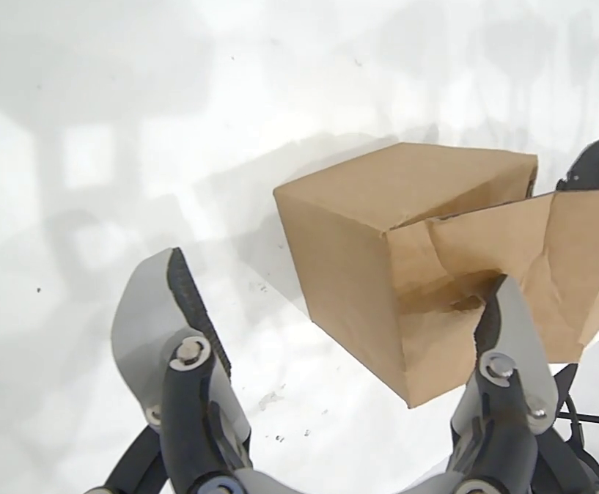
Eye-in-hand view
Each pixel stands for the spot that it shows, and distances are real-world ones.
1. Pixel (135, 162) from pixel (217, 414), distance?
roughly 10.0cm
2. What's the camera's distance to pixel (212, 174)?
roughly 15.2cm
3. Along the viewing direction, how far away is pixel (135, 162)?
roughly 13.8cm
4. If I drew a straight line from pixel (177, 133) to pixel (548, 6), how long would it be?
roughly 24.8cm
5. Pixel (548, 6) is less than 9cm from camera, true?
nope
